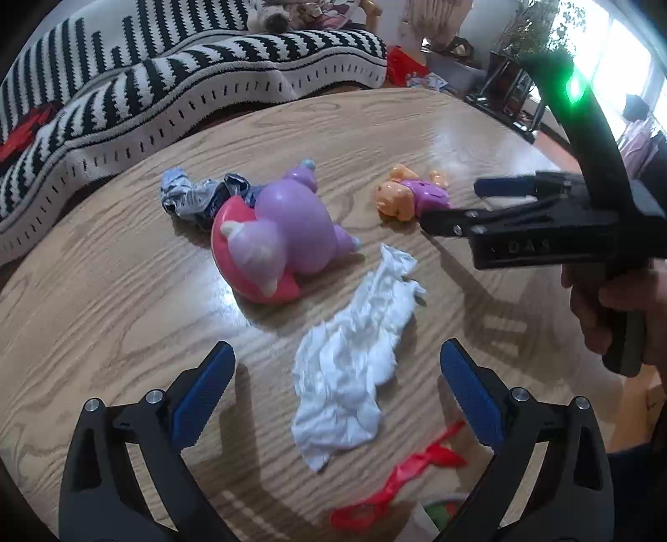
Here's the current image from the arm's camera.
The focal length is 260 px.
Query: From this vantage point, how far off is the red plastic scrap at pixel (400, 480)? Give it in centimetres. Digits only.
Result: 9.1
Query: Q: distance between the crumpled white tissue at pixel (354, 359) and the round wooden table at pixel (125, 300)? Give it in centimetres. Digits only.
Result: 15.2
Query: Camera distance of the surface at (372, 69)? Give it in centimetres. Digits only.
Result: 69.8
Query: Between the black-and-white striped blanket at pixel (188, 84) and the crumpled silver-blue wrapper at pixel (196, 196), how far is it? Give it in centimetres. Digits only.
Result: 54.0
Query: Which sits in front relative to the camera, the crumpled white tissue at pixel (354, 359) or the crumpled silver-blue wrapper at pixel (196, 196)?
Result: crumpled white tissue
